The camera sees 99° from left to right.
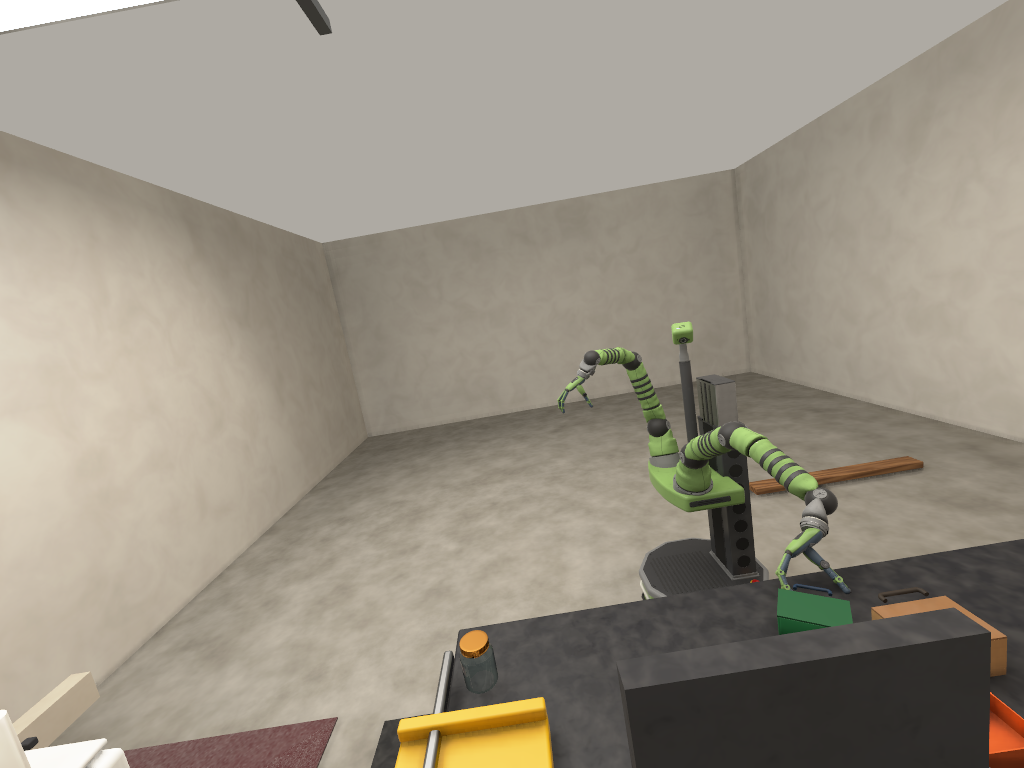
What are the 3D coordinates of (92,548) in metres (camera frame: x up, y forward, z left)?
(-1.017, 2.712, 2.593)

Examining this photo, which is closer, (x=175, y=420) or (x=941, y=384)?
(x=175, y=420)

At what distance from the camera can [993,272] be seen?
3.549m

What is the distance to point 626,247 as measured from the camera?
7.145 meters

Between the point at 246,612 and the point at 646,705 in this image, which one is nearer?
the point at 646,705

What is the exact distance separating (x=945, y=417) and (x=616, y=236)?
467.9 centimetres

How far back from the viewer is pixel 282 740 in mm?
2020

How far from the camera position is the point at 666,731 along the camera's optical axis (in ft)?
2.018

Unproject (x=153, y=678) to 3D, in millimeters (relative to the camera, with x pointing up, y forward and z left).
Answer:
(-1740, 2593, 2118)

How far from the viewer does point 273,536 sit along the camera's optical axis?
426.8cm

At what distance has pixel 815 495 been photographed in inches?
48.24

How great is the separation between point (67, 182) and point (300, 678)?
139.23 inches

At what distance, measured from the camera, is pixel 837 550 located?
266.0 centimetres

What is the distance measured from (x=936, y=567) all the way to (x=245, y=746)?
2767mm

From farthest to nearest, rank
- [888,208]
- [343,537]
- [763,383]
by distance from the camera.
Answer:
[763,383], [888,208], [343,537]

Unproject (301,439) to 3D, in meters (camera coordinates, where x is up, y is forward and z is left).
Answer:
(-0.684, 5.411, 2.596)

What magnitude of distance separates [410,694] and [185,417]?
2928 mm

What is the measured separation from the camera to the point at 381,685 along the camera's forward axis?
2249 millimetres

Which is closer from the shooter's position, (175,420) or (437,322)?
(175,420)

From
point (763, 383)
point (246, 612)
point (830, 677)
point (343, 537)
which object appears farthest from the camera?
point (763, 383)

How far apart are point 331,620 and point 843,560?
3157 millimetres

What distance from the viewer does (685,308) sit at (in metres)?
7.322

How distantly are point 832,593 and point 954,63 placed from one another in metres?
4.857
